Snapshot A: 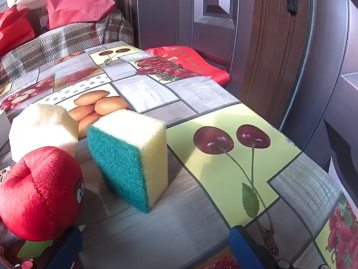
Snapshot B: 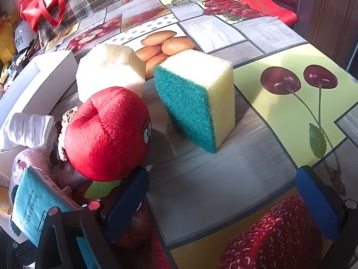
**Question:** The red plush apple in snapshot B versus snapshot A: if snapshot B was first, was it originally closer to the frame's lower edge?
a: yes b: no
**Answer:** b

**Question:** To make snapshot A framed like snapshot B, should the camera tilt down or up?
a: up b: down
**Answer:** b

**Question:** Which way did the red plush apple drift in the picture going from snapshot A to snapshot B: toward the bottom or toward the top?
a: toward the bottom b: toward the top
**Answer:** b

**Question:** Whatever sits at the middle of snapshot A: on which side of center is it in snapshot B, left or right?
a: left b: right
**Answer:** b

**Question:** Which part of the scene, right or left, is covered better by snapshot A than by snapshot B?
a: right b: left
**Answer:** a

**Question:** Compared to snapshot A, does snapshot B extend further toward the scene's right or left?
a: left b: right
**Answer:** a

